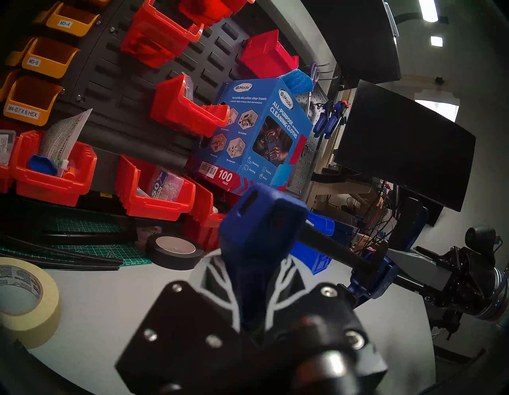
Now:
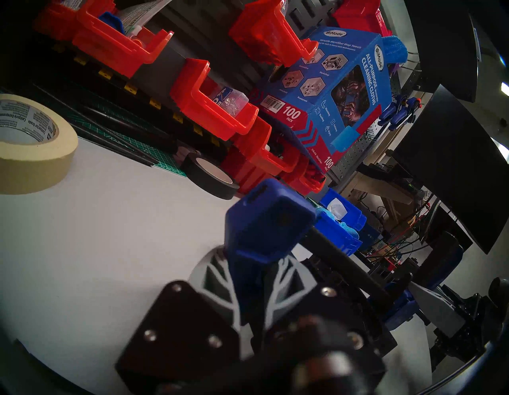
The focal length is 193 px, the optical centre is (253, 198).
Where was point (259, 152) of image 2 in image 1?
[209, 217]
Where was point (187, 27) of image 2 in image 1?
[111, 123]
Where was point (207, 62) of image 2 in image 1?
[135, 170]
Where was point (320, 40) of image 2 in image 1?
[232, 98]
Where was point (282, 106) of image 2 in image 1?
[216, 171]
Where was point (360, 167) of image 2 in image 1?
[314, 177]
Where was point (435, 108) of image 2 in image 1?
[362, 104]
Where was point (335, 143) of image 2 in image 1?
[274, 182]
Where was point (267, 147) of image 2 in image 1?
[215, 210]
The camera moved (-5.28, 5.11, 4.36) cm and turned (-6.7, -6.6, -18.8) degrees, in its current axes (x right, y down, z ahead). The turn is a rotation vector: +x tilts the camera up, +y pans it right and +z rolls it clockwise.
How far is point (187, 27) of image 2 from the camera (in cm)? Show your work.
Match in image 1: (111, 123)
Lens distortion: too large to triangulate
Depth by eye ≈ 30.9 cm
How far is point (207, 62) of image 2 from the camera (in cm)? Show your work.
Match in image 1: (135, 170)
Lens distortion: too large to triangulate
Depth by eye ≈ 21.8 cm
